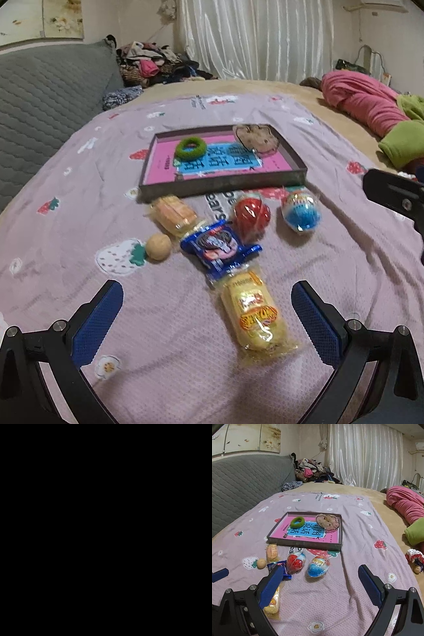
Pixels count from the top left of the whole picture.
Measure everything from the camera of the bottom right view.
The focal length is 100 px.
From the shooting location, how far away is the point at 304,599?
0.198m

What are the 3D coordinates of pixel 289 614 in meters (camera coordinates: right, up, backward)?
(-0.069, -0.190, -0.162)

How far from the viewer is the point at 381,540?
37.5 cm

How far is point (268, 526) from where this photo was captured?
1.619 ft

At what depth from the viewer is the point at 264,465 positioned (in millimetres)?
878

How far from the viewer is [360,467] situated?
203.2 centimetres

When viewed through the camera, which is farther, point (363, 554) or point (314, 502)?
point (314, 502)

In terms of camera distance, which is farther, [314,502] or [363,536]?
[314,502]

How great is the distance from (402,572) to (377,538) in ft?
0.638

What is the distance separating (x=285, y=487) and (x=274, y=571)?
137.3cm

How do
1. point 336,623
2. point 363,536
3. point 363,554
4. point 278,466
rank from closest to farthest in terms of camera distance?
point 336,623 → point 363,554 → point 363,536 → point 278,466

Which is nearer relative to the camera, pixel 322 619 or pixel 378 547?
pixel 322 619

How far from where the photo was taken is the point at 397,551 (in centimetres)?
31.8

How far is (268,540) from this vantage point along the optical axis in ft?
1.269

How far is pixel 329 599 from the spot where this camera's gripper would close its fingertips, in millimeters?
142

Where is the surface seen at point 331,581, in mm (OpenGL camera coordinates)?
(37, -138, -241)

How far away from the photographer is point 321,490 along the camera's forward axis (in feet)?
3.687

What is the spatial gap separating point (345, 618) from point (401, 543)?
43.4 cm

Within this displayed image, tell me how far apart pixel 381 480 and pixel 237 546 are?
10.323 ft

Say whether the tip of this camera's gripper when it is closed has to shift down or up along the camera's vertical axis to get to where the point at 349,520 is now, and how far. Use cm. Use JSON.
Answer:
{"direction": "up", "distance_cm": 9.9}

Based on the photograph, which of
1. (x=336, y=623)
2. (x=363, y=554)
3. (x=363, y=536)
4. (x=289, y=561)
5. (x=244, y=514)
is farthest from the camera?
(x=244, y=514)

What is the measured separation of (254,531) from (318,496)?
58.6 centimetres

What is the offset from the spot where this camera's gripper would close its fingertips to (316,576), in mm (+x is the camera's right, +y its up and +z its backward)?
(-11, -67, -103)

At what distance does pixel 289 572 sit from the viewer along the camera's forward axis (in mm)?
259

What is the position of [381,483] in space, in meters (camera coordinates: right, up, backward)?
(1.764, 1.362, -2.165)

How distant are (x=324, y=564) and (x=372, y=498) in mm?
999

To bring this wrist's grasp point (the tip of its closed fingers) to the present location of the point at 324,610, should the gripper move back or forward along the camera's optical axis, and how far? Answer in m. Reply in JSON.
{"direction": "forward", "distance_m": 0.049}
